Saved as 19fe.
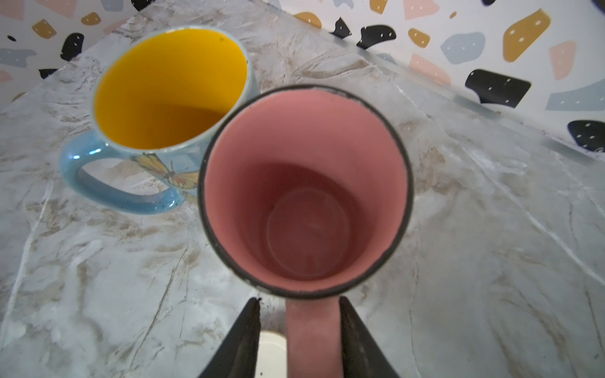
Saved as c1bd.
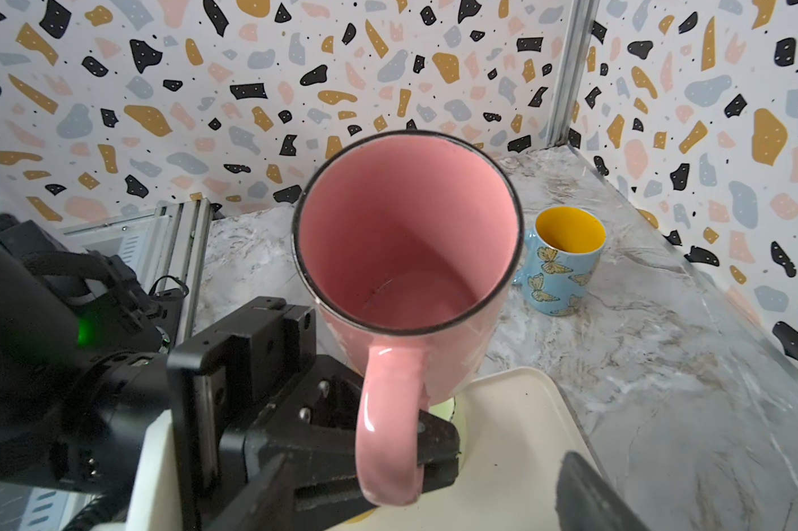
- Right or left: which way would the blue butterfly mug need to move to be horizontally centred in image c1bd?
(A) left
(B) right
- (A) left
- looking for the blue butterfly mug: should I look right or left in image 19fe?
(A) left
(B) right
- (A) left
